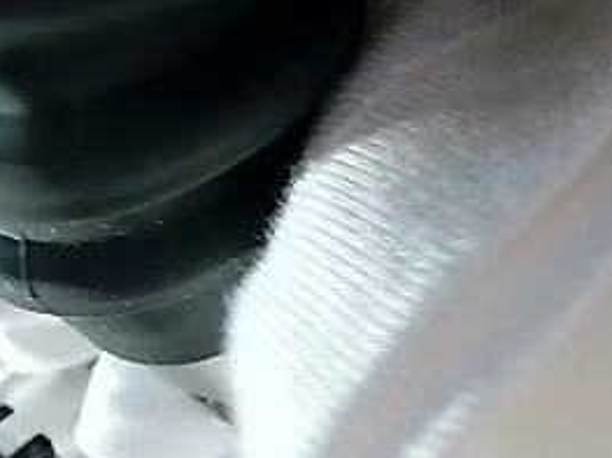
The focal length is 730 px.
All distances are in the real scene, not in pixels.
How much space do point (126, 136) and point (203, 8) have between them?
0.011 meters

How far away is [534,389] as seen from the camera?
2.39 inches

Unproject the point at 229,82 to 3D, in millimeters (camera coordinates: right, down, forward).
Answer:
(-5, -11, 62)

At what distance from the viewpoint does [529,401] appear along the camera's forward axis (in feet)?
0.200

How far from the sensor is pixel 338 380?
63mm

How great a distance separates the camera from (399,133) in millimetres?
63

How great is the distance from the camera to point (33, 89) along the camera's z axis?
0.060m

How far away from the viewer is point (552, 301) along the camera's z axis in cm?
5.9

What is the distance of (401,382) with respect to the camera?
0.201 feet

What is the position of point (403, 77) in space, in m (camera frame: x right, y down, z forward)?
(0.008, -0.012, 0.064)

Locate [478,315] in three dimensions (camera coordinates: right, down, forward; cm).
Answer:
(1.4, 0.7, 6.0)

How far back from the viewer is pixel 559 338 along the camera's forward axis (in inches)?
2.36

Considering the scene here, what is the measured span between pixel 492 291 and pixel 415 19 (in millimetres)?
24

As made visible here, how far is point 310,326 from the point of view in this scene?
0.215 feet
